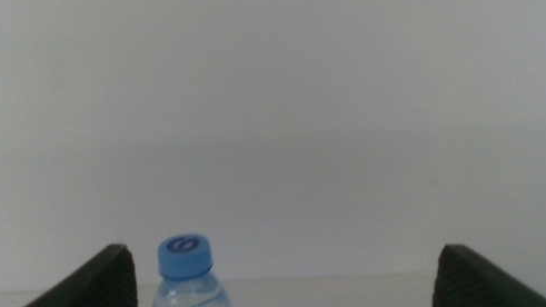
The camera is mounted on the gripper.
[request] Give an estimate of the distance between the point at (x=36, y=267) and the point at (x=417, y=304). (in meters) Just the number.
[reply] 0.412
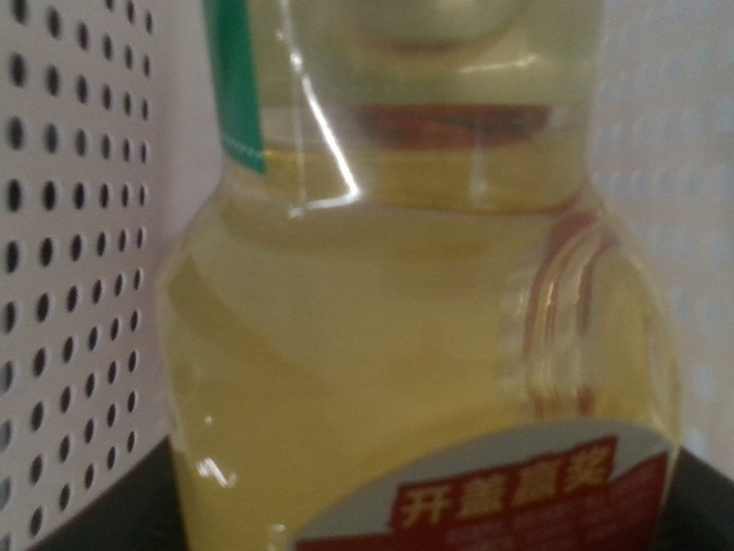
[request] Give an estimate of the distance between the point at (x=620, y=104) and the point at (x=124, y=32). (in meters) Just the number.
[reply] 0.185
